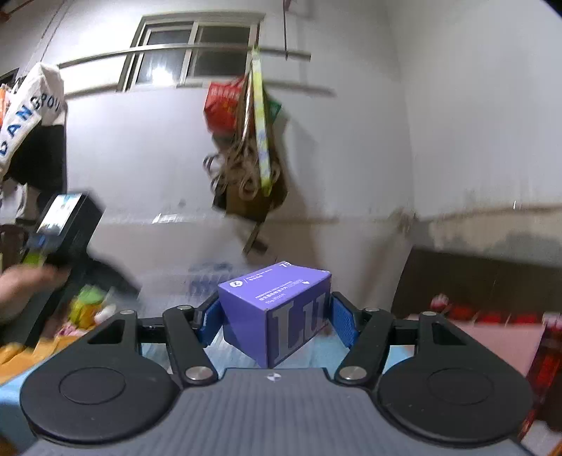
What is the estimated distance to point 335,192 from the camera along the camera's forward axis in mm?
1247

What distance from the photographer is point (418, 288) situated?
111.2 cm

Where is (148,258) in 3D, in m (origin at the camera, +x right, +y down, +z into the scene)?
(-0.586, 0.116, 1.103)

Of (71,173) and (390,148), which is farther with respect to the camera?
(390,148)

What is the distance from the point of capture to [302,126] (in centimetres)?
122.0

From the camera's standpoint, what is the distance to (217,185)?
0.965 meters

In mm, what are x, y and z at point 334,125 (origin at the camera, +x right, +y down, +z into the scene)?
(298, -556, 1245)

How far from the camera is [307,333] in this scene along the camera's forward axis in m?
0.116

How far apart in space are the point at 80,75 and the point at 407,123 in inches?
76.92

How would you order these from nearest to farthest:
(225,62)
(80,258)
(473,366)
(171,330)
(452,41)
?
1. (473,366)
2. (171,330)
3. (80,258)
4. (452,41)
5. (225,62)

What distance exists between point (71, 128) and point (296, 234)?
1.343 m

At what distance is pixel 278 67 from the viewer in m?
1.200

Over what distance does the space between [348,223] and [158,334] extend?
1240 mm

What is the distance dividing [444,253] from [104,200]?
1610mm

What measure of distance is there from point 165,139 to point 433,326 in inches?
50.44

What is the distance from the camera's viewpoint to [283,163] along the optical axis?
1206 millimetres

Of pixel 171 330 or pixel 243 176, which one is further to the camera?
pixel 243 176

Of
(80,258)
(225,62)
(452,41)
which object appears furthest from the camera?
(225,62)

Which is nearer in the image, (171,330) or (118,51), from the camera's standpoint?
(171,330)

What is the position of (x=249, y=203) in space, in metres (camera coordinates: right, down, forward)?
(-0.096, -0.107, 0.951)

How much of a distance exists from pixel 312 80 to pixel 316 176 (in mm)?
551

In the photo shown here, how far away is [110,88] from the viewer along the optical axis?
1.046m

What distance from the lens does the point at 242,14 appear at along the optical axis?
3.860 feet
